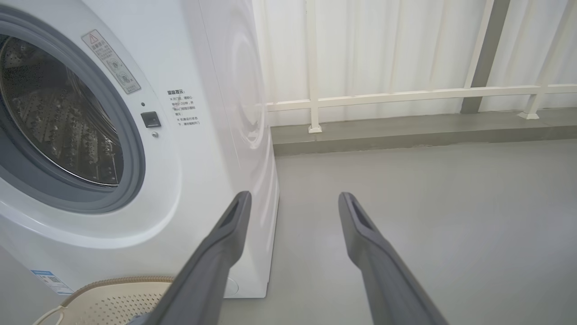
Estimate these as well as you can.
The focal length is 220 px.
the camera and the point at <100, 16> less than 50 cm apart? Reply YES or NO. YES.
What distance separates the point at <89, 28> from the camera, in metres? 0.25 m.
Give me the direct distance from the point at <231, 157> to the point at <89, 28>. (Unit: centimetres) approx 23 cm
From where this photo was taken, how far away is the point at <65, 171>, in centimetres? Approximately 45 cm.
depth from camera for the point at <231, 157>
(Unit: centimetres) About 34 cm from the camera.
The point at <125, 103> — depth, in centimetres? 29 cm.
